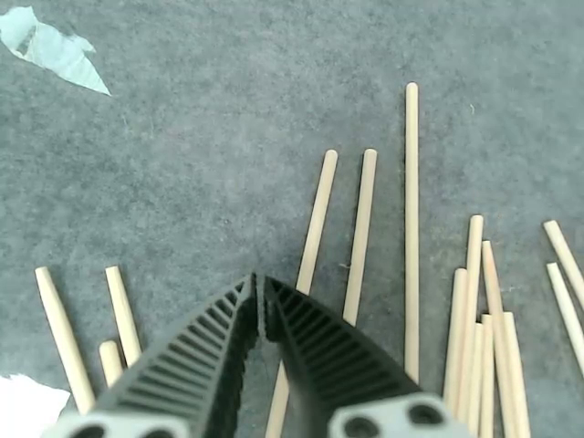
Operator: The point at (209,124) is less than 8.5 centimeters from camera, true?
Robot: No.
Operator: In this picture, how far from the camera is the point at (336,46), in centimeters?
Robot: Approximately 19.8 centimeters.
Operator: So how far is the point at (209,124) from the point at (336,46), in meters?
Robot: Approximately 0.074 meters.
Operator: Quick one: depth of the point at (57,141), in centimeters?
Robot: Approximately 15.9 centimeters.
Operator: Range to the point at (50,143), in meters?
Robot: Approximately 0.159 meters.
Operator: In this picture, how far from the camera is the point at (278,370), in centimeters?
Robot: Approximately 16.5 centimeters.
